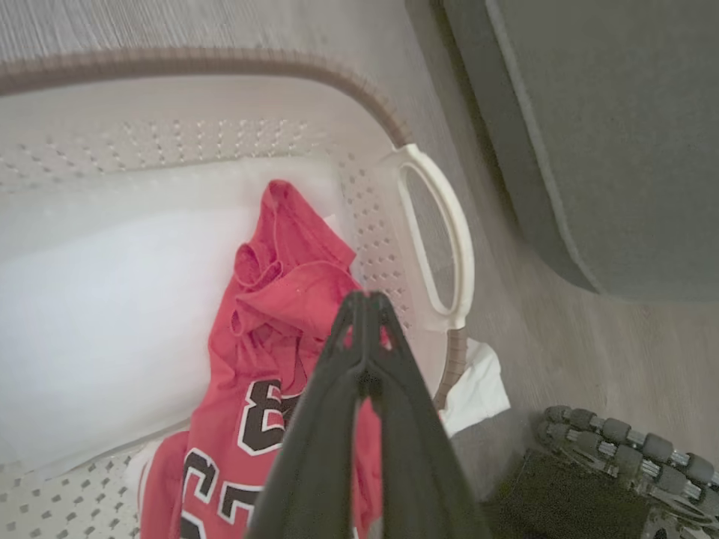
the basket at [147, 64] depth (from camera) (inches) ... 6
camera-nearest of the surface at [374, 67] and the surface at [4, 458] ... surface at [4, 458]
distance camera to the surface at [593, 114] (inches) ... 10
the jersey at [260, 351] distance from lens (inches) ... 11
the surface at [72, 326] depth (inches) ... 9
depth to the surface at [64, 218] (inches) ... 9
